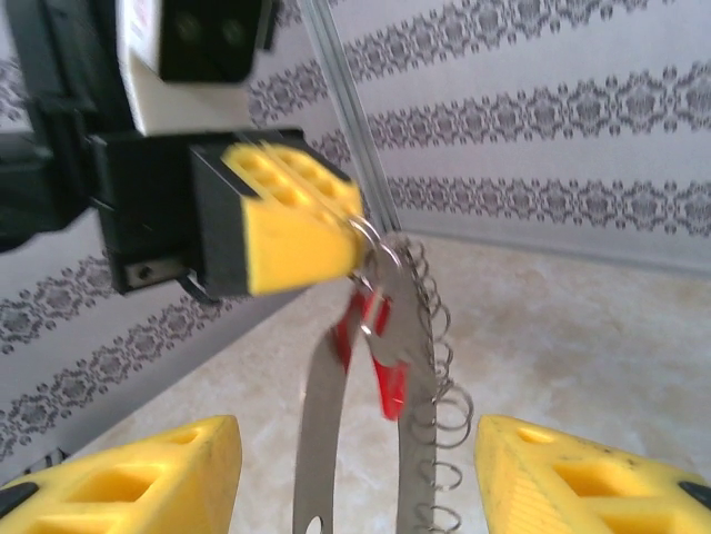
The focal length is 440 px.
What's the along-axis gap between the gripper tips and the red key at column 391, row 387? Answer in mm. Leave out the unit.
47
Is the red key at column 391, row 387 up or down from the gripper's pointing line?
down
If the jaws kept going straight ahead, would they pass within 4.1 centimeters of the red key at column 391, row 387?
yes
